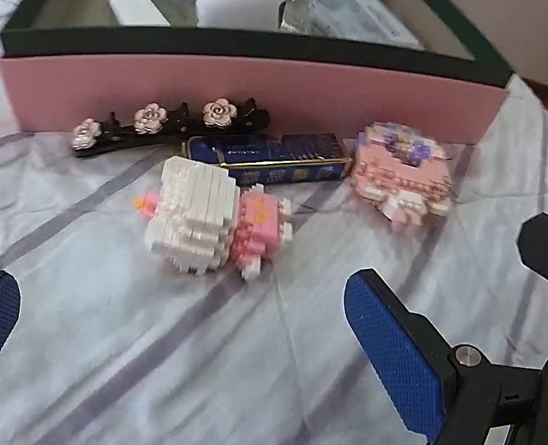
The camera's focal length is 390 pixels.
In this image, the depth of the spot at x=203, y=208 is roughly 0.136 metres.
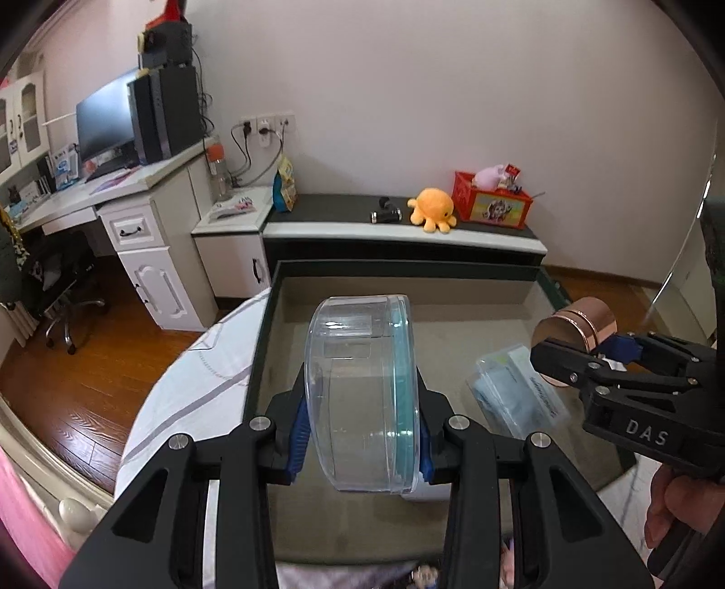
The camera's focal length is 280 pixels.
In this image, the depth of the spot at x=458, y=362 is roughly 0.236 metres.
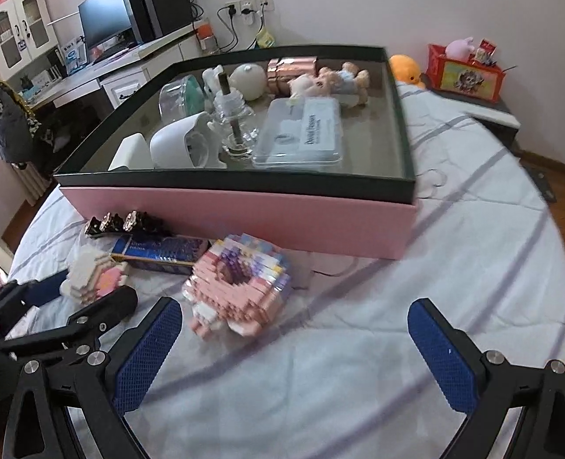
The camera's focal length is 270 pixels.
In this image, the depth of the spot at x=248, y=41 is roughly 1.115 metres.
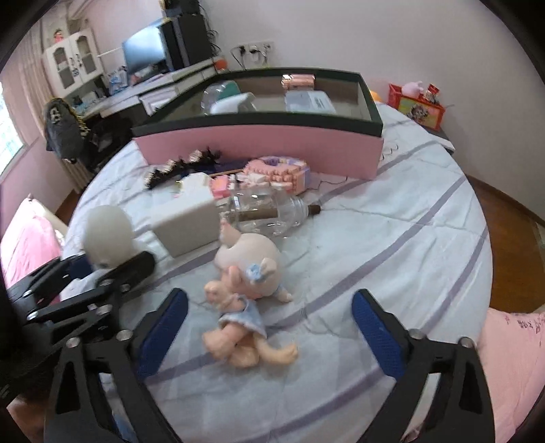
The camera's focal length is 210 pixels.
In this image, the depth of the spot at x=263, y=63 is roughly 1.026 metres.
